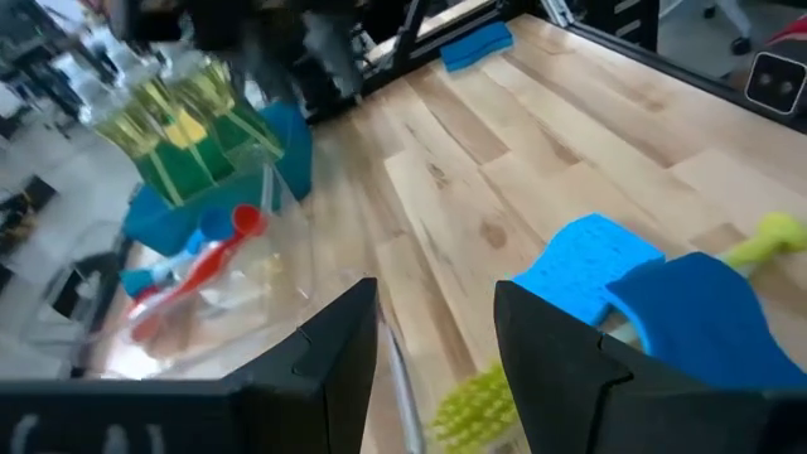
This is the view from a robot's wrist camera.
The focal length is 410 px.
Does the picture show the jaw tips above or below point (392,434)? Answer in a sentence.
The jaw tips appear above point (392,434) in the picture.
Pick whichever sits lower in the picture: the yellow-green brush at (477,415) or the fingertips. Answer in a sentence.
In the picture, the yellow-green brush at (477,415) appears lower than the fingertips.
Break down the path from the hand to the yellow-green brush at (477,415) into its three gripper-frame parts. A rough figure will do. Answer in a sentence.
The move is 3 cm right, 12 cm down and 8 cm forward.
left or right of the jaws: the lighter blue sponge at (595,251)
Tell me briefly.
Going by the photo, right.
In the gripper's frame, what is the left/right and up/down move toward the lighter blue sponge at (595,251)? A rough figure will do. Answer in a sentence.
In the end effector's frame, pointing the fingers straight at the lighter blue sponge at (595,251) calls for a shift of 13 cm right and 6 cm down.
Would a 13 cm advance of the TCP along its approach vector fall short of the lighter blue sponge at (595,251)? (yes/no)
Yes.
